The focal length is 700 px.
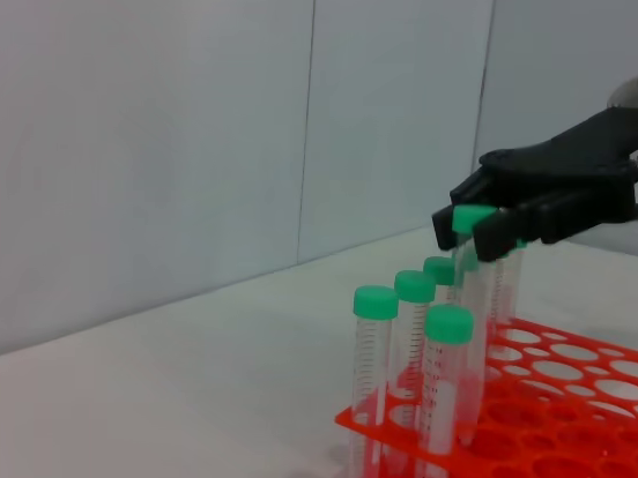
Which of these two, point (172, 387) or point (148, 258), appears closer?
point (172, 387)

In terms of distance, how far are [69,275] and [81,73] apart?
15.2cm

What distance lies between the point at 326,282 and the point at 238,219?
0.11m

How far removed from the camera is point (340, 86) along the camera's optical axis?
0.73 metres

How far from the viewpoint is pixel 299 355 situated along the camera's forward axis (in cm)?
53.8

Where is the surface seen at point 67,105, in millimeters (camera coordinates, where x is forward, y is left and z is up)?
(507, 179, 95)

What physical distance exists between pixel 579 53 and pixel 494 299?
0.56 meters

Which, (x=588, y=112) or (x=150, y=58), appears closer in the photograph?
(x=150, y=58)

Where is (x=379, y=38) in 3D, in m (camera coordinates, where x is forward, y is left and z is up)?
(0.764, -0.066, 0.217)

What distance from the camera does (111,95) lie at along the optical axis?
20.92 inches

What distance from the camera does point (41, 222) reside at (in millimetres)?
514

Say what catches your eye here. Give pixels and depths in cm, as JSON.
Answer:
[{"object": "test tube rack", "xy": [538, 432], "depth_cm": 34.2}]

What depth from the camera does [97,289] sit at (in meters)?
0.56

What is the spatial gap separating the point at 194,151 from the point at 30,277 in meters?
0.17

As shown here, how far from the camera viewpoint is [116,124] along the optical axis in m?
0.54

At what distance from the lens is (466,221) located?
0.36 metres

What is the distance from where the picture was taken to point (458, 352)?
0.31 meters

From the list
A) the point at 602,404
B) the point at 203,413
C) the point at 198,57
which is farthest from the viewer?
the point at 198,57
